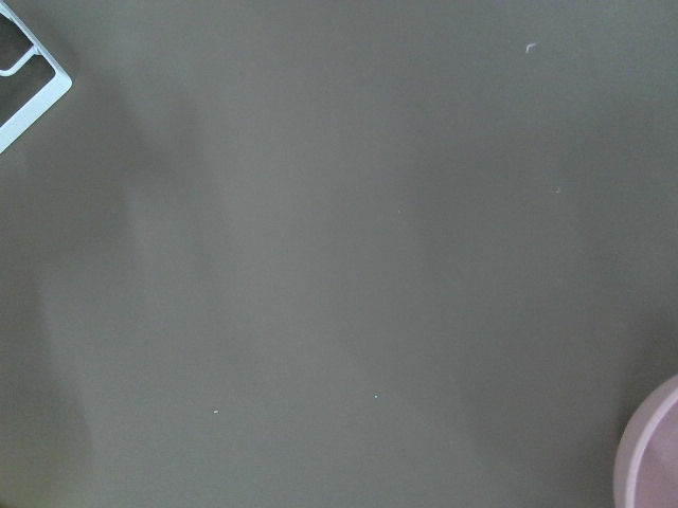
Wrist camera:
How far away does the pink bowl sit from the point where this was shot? Approximately 9.6 inches.
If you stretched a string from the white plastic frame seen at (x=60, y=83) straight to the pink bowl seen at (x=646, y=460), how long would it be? About 15.4 inches.
